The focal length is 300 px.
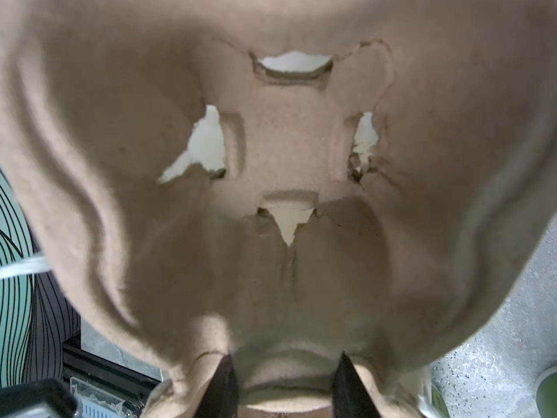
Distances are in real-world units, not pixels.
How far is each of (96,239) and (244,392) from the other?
51 millimetres

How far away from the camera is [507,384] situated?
1.046 ft

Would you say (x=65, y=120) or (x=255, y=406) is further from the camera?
(x=255, y=406)

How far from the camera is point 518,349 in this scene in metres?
0.31

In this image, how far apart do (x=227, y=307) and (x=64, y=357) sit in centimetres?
72.2

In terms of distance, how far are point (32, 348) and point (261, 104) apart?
719mm

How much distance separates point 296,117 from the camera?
0.09 metres

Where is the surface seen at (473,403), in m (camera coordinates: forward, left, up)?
(0.333, -0.220, -0.205)

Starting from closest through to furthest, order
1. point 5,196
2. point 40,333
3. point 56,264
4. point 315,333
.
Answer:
point 56,264 < point 315,333 < point 5,196 < point 40,333

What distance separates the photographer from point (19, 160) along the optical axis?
0.170ft

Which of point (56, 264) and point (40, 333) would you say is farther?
point (40, 333)

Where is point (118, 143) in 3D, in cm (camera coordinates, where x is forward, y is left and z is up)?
(6.0, 3.2, 1.2)

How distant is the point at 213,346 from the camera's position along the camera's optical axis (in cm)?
8.9

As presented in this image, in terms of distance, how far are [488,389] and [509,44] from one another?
15.67 inches

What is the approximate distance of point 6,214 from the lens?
51.3 centimetres

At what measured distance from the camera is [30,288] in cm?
55.6

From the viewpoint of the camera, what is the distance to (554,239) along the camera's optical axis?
292 millimetres

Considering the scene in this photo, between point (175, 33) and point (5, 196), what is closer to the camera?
point (175, 33)

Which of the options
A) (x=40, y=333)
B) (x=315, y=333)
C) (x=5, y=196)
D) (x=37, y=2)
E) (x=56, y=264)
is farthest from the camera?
(x=40, y=333)

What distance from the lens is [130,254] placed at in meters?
0.07

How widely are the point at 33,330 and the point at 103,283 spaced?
67.6 centimetres

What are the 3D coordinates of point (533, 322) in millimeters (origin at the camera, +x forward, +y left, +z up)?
(305, -266, -111)

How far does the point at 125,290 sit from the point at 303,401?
0.192 feet
